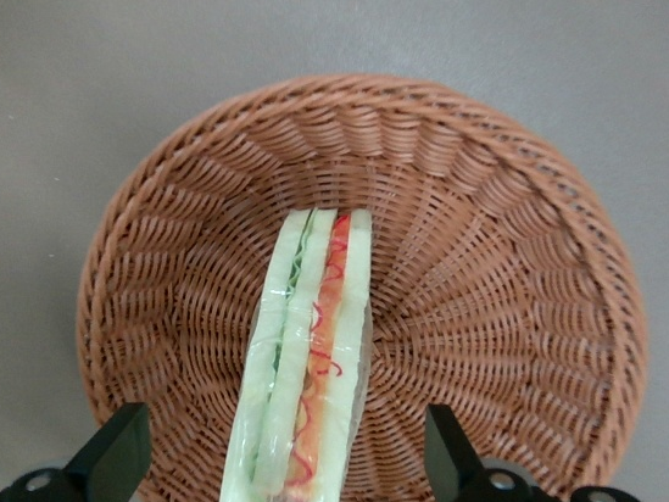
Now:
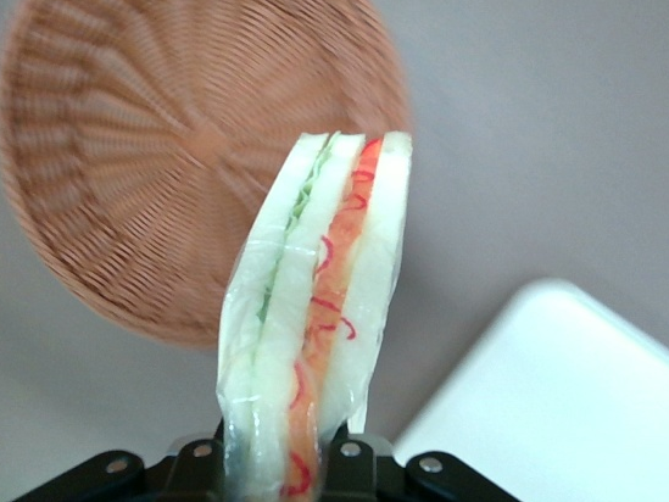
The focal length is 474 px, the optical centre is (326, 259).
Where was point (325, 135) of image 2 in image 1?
moved
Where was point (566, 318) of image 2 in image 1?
out of view
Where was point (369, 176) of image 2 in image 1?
moved
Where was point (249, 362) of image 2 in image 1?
moved
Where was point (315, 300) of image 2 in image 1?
moved
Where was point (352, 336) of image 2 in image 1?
moved
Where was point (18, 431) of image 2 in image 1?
out of view
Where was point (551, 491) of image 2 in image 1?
out of view
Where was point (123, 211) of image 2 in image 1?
[220, 396]
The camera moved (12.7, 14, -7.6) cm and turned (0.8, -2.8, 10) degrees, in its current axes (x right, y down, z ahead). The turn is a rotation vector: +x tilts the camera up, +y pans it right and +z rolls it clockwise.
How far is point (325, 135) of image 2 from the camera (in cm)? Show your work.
Match in image 1: it moved, so can't triangulate
Estimated depth ~ 19.1 cm
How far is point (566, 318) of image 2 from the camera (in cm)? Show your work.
Match in image 1: out of view, so can't triangulate
Estimated depth ~ 36.7 cm
